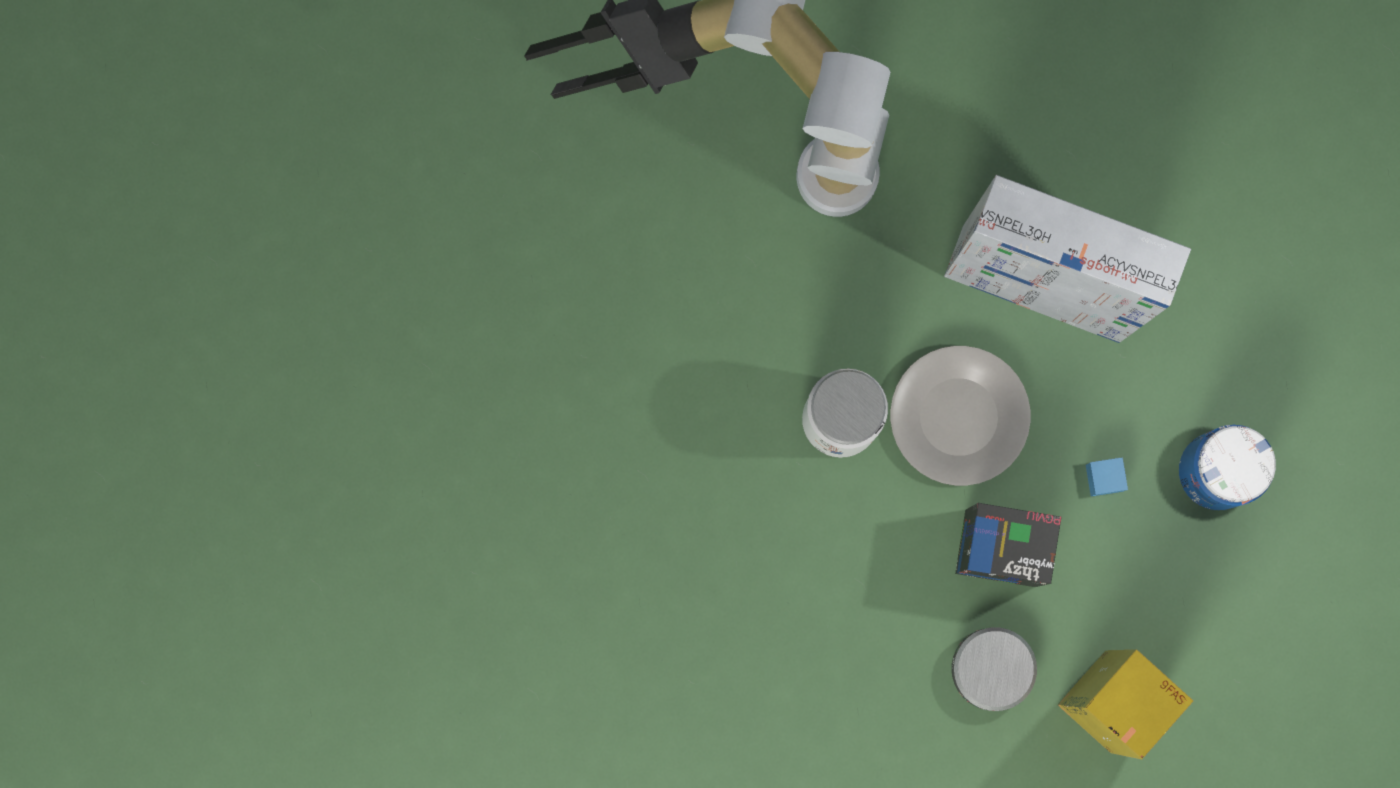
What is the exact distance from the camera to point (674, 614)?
2755mm

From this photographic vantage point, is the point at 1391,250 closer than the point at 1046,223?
No

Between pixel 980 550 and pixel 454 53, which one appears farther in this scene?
pixel 454 53

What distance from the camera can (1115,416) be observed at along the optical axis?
2.779 metres

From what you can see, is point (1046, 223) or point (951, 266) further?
point (951, 266)

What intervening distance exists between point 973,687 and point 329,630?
0.665 m

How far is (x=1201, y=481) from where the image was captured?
2681mm

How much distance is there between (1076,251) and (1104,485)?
33.6 centimetres

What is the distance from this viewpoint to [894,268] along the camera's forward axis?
9.163 feet

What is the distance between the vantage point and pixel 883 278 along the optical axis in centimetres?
279.2

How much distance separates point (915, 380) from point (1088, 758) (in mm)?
428

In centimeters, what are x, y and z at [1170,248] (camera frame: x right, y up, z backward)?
(44.2, 13.7, -250.0)

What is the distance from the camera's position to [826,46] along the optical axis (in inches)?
96.00

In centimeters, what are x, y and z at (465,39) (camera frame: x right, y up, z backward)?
(-24.8, 37.5, -281.4)

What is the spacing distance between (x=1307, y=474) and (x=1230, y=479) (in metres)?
0.150

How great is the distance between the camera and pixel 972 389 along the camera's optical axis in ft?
9.110

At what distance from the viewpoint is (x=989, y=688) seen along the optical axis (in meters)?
2.715
